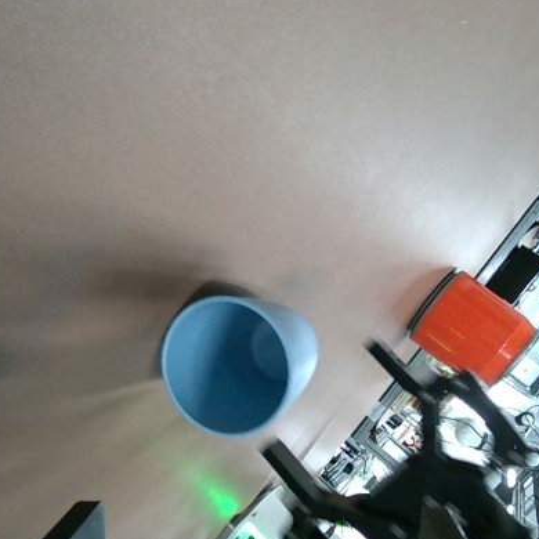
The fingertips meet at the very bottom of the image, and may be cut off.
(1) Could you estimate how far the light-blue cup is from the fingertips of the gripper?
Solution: 0.221 meters
